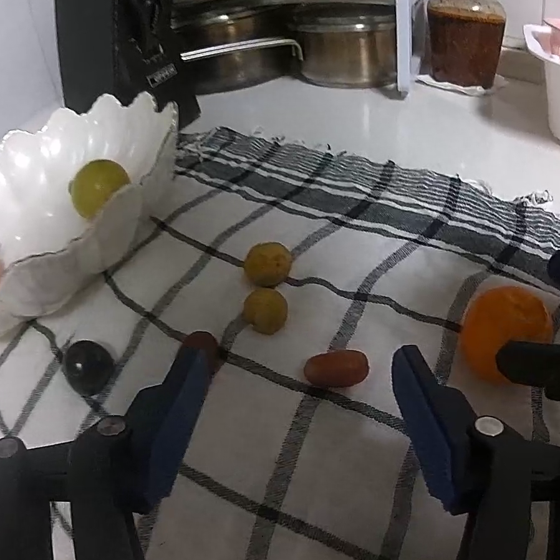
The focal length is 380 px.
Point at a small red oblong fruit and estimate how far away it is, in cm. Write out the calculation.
Position in the image: (337, 370)
Edge pixels: (303, 373), (369, 365)
Size in pixels = √((369 - 303)² + (373 - 365)²) = 66 px
Real size ≈ 3.0 cm
Depth = focal length · real size / size in pixels = 380 · 3.0 / 66 = 17.3 cm
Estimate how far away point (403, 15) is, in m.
0.324
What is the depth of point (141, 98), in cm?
30.4
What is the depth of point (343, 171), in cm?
29.4
